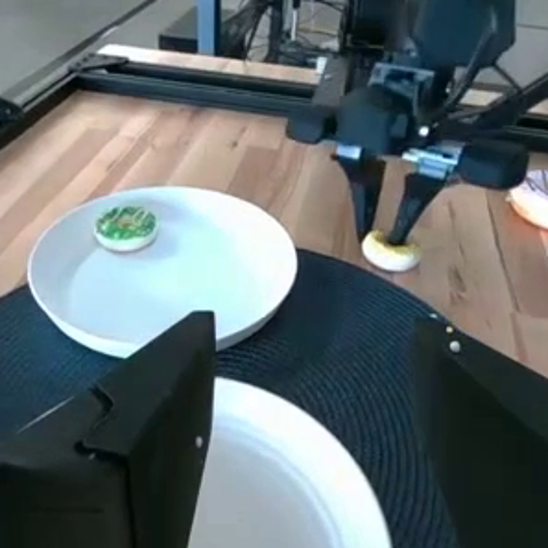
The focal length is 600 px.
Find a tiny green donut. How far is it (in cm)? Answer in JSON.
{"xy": [124, 226], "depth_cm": 48.4}
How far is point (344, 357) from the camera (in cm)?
40.5
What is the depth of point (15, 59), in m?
3.129
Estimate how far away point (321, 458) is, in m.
0.309
